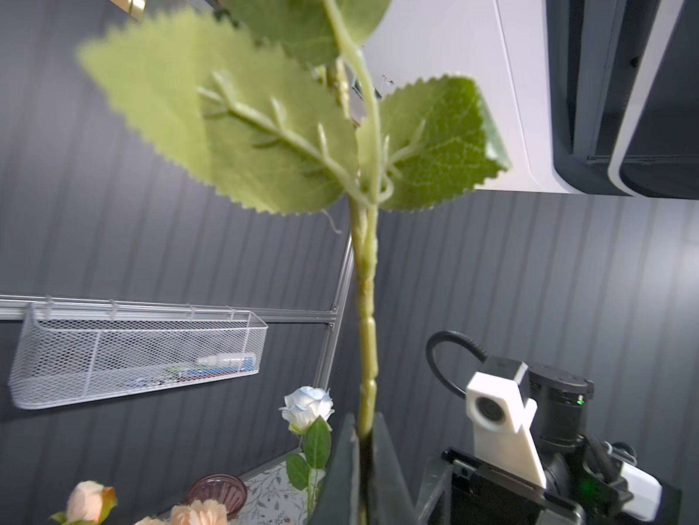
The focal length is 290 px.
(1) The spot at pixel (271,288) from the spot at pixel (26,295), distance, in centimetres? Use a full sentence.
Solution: The estimated distance from the spot at pixel (26,295) to the spot at pixel (271,288) is 47.1 centimetres.
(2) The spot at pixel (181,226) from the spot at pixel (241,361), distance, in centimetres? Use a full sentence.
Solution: The estimated distance from the spot at pixel (241,361) to the spot at pixel (181,226) is 31.0 centimetres.
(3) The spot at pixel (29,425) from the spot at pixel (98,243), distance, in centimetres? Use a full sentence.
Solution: The estimated distance from the spot at pixel (98,243) to the spot at pixel (29,425) is 30.6 centimetres.
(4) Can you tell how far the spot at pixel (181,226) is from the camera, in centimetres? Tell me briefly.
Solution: The depth of the spot at pixel (181,226) is 64.0 centimetres.
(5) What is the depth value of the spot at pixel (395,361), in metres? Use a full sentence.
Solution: From where the picture was taken, the spot at pixel (395,361) is about 0.940 metres away.
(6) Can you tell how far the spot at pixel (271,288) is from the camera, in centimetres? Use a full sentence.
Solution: The distance from the camera to the spot at pixel (271,288) is 85.5 centimetres.
